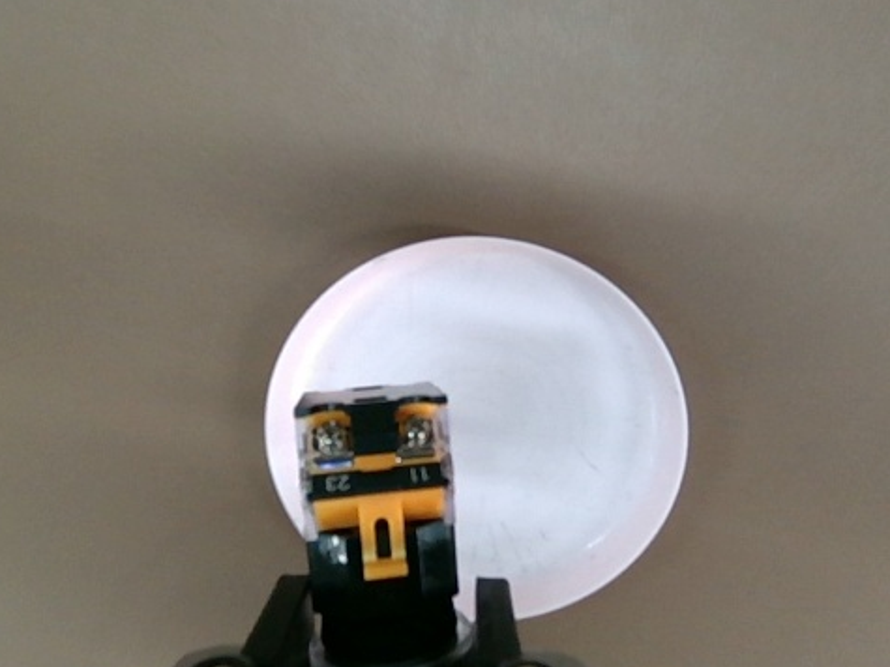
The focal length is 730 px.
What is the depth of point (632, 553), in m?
0.325
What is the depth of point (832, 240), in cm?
29.2
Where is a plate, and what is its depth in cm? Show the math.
Position in the image: (555, 371)
Edges: (295, 326), (669, 508)
Span in the image = √((669 - 295)² + (508 - 326)²) = 416 px
Real span ≈ 18.0 cm
Depth = focal length × real span / span in the image = 730 × 18.0 / 416 = 31.6 cm
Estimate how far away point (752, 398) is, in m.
0.314
